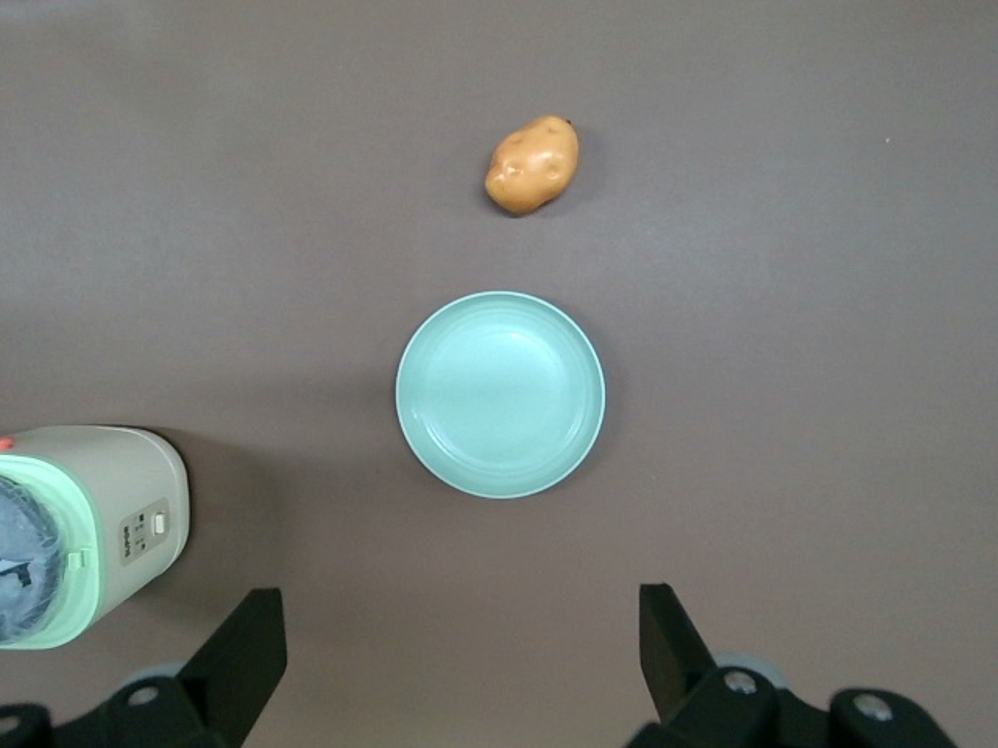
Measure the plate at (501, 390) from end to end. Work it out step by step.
True span: about 19.8 cm
Edge pixels: (396, 395), (604, 395)
Span in the image = 604 - 396 = 208 px
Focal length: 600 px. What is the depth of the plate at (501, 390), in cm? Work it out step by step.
Depth = focal length * true span / span in the image = 600 * 19.8 / 208 = 57.1 cm
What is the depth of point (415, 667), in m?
0.63
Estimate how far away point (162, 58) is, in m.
0.58
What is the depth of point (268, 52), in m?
0.57
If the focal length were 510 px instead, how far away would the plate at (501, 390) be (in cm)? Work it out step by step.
Depth = focal length * true span / span in the image = 510 * 19.8 / 208 = 48.5 cm
